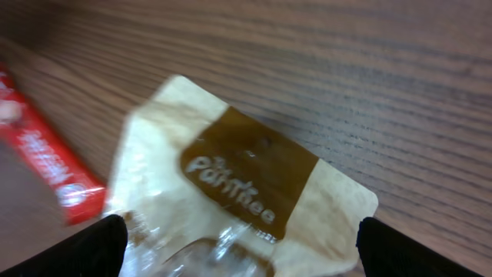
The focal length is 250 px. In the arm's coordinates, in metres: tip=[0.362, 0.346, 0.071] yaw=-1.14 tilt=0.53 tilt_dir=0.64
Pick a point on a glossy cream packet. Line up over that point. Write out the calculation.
Glossy cream packet: at (267, 188)
Going straight down, the gripper lands at: (253, 207)
Error right in the picture ≈ 0.007 m
Error up in the picture ≈ 0.010 m
Picture right, in the arm's axes = (cos(yaw), sin(yaw)) = (cos(-1.14), sin(-1.14)) = (0.418, -0.909)
Picture up, in the arm's axes = (-sin(yaw), cos(yaw)) = (0.909, 0.418)
Move = error right · picture right + error up · picture up = 0.007 · (0.418, -0.909) + 0.010 · (0.909, 0.418) = (0.012, -0.002) m
Goal = tip + move = (0.362, 0.346) + (0.012, -0.002) = (0.374, 0.344) m
Length of the move = √(0.012² + (-0.002)²) = 0.012 m
Lined up before the move (within 0.02 m)? 0.012 < 0.02, so yes
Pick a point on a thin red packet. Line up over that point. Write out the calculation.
Thin red packet: at (29, 135)
Going straight down, the gripper lands at: (253, 207)
Error right in the picture ≈ -0.163 m
Error up in the picture ≈ 0.043 m
Picture right, in the arm's axes = (cos(yaw), sin(yaw)) = (cos(-1.14), sin(-1.14)) = (0.418, -0.909)
Picture up, in the arm's axes = (-sin(yaw), cos(yaw)) = (0.909, 0.418)
Move = error right · picture right + error up · picture up = -0.163 · (0.418, -0.909) + 0.043 · (0.909, 0.418) = (-0.029, 0.166) m
Goal = tip + move = (0.362, 0.346) + (-0.029, 0.166) = (0.333, 0.512) m
Length of the move = √((-0.029)² + 0.166²) = 0.169 m
Lined up before the move (within 0.02 m)? 0.169 ≥ 0.02, so no
